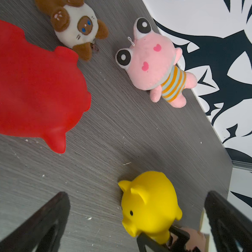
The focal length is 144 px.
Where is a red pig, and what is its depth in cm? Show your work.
Pixel: (21, 84)
Edges: (3, 134), (41, 48)
Size in pixels = √((41 − 3)² + (134 − 48)²) = 94 px
Physical size ≈ 8.7 cm
Distance = focal length × physical size ÷ size in pixels = 144 × 8.7 ÷ 94 = 13.3 cm
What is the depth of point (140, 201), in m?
0.249
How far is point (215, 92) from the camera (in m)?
0.542
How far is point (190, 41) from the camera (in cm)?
43.7
